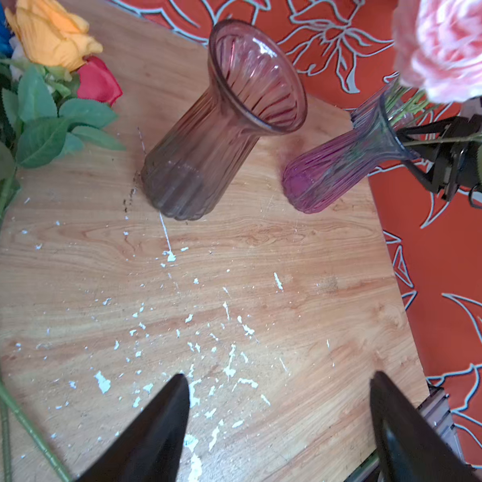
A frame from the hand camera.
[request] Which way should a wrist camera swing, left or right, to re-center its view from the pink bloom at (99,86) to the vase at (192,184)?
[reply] Right
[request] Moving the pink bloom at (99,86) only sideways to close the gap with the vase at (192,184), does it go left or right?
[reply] Right
